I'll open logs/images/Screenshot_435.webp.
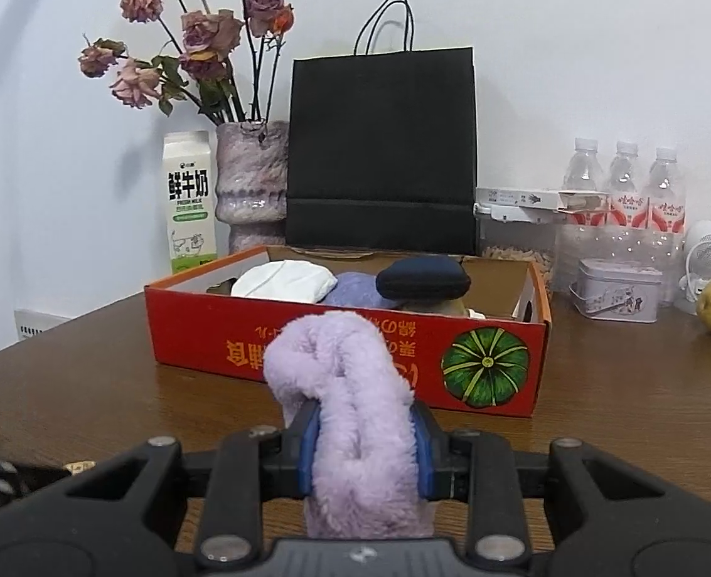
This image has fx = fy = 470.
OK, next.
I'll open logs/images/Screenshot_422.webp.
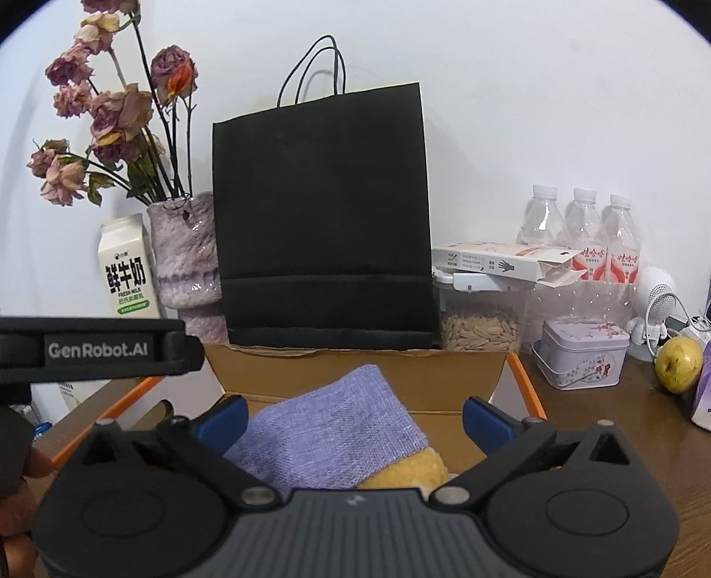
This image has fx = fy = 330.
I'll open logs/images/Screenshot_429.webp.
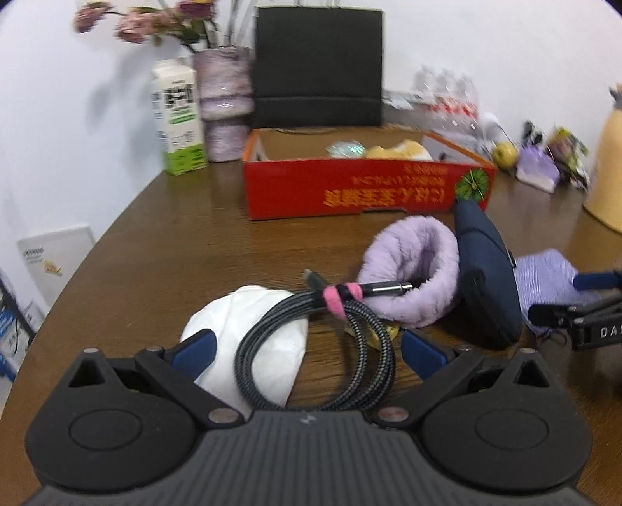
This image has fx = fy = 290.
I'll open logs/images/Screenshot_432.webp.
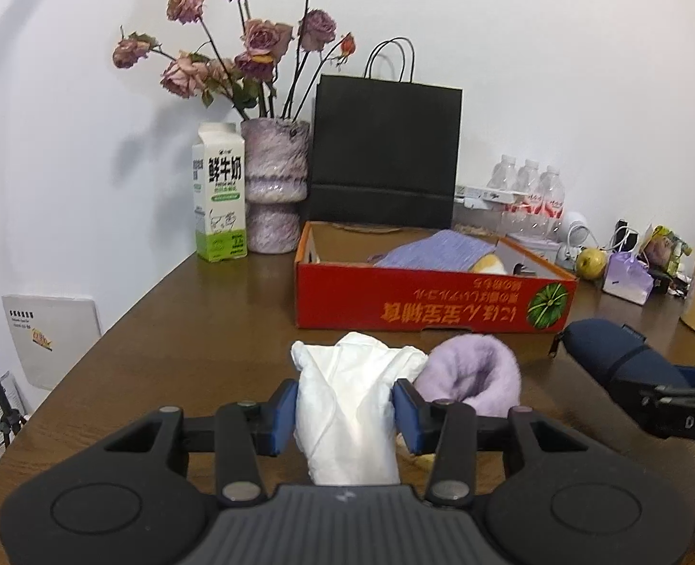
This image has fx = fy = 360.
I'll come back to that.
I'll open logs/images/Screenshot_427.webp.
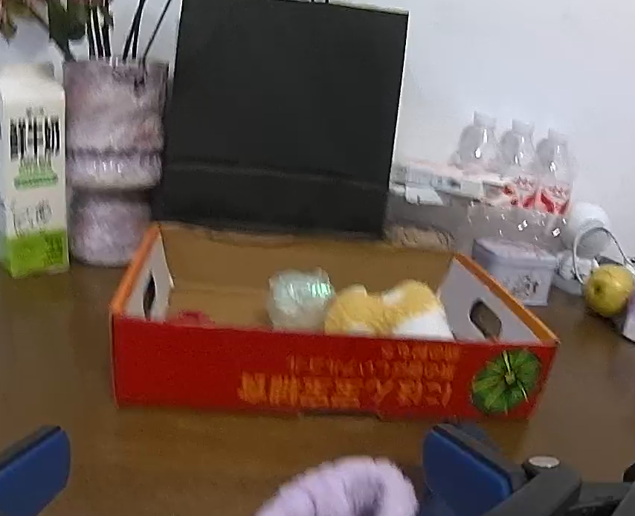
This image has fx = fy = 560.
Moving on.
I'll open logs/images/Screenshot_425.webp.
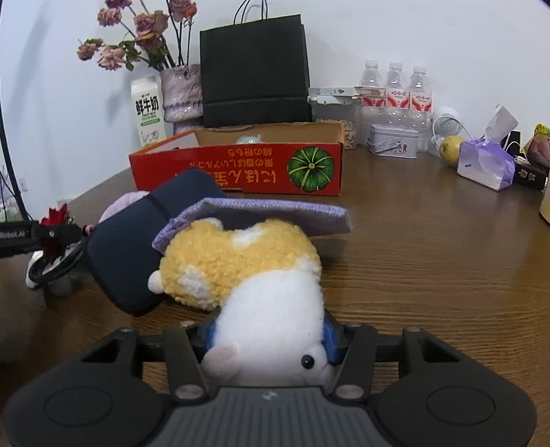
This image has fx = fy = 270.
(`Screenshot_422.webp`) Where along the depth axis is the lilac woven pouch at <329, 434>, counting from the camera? Looks like 0.208 meters.
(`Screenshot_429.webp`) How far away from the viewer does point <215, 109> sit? Its depth is about 0.485 meters.
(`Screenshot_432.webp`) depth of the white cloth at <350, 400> I'd say 0.137 meters.
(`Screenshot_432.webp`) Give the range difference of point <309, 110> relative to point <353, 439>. Roughly 0.533 meters.
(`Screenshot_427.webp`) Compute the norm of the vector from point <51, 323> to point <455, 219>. Around 0.479 meters.
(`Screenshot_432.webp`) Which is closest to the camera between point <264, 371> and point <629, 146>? It looks like point <264, 371> is nearer.
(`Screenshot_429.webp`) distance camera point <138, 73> That's 0.504 meters.
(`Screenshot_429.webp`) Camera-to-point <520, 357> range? About 0.077 meters from the camera.
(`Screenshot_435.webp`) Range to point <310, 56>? Its depth is about 0.693 meters.
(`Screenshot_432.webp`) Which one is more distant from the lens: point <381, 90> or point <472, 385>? Point <381, 90> is deeper.
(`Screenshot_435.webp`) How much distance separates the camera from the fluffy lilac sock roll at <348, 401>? Somewhere near 0.132 meters.
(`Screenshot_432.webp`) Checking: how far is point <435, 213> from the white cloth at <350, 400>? ~0.541 meters
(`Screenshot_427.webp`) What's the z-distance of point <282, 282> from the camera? I'd estimate 0.495 meters.
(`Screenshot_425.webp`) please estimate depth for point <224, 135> Its depth is about 0.576 meters.
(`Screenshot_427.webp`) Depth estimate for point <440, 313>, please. The camera is 0.452 meters from point <440, 313>.
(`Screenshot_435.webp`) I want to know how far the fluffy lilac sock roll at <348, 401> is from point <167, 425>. Around 0.220 meters, point to point.
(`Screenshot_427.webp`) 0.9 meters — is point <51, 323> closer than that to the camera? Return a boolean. true
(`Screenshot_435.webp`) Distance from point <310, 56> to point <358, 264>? I'd say 0.384 meters.
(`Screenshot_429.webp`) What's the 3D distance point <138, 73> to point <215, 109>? Somewhere around 0.283 meters.
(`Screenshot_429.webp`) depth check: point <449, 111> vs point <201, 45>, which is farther Point <449, 111>.
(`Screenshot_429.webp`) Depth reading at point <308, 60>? Somewhere near 0.468 meters.
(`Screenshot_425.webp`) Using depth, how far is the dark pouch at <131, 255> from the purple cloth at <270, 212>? Somewhere around 0.102 meters.
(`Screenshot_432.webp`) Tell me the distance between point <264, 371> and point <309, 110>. Somewhere around 0.560 meters.
